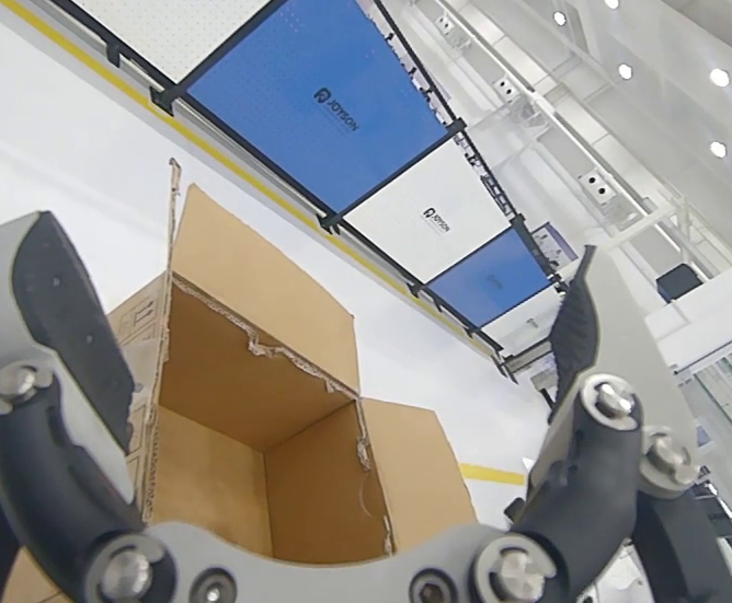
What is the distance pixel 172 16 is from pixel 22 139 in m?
1.021

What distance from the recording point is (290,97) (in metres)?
2.697

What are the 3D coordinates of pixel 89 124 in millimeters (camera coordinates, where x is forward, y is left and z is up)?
(1845, 1061, 674)

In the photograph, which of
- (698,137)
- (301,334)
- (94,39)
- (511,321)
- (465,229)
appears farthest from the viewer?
(698,137)

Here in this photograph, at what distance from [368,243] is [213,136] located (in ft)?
5.140

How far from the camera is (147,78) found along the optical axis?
2.431 metres

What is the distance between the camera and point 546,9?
9.554 metres

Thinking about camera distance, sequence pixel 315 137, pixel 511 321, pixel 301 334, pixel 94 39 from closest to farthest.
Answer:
1. pixel 301 334
2. pixel 94 39
3. pixel 315 137
4. pixel 511 321

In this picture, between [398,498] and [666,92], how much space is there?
34.512 feet

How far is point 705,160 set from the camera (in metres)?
8.600

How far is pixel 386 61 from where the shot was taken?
2.731 m

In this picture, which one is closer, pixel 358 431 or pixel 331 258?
pixel 358 431

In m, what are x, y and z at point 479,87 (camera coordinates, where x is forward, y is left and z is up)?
(8.993, -2.025, 3.789)

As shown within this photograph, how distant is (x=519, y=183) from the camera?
901.4cm

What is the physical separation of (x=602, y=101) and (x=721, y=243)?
312.7 cm

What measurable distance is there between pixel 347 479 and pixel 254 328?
209 mm

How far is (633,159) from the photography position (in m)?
8.952

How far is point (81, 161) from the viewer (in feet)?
5.565

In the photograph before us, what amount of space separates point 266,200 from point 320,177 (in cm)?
44.6

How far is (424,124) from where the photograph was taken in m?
3.215

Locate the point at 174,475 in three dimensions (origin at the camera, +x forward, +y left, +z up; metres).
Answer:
(0.556, 0.199, -0.182)

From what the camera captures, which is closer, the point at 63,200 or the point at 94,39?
the point at 63,200

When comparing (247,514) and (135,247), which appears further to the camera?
(135,247)
